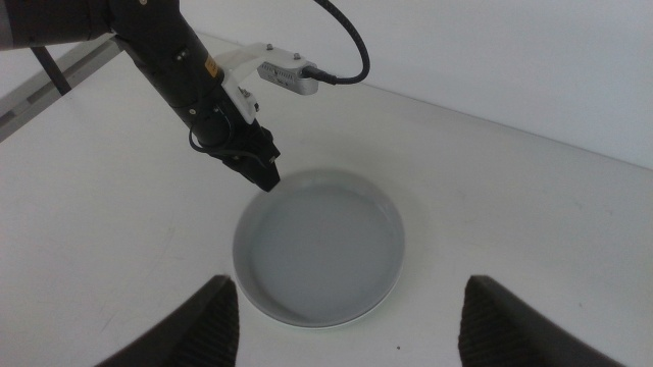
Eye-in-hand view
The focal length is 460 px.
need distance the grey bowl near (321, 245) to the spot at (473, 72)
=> Roughly 29.4 cm.
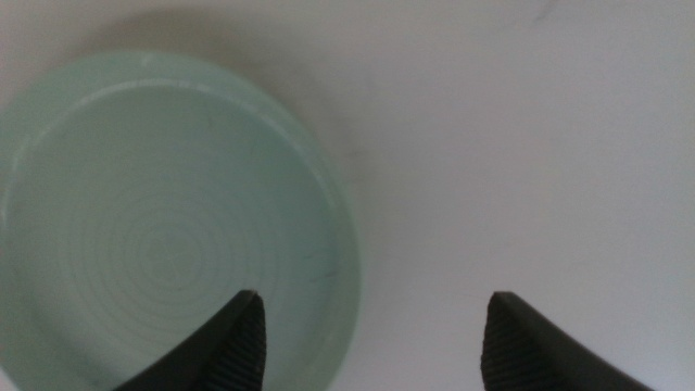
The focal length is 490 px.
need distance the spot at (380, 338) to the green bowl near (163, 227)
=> Roughly 11.2 cm.
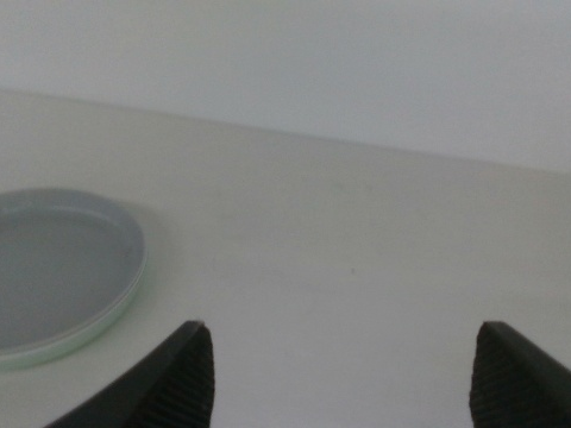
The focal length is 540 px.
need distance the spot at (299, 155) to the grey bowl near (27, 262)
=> Roughly 30.2 cm.
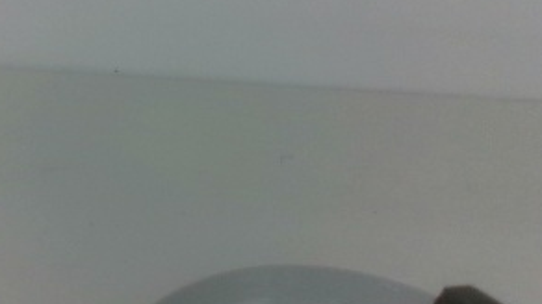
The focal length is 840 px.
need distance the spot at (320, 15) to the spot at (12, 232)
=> Roughly 29.4 cm.
